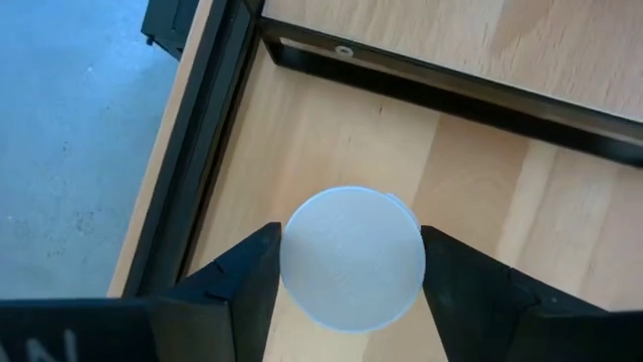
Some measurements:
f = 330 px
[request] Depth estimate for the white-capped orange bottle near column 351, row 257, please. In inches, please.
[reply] 3.8 inches
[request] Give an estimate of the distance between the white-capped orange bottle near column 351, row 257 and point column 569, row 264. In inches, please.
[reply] 5.0 inches
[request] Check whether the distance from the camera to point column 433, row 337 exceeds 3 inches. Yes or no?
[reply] Yes
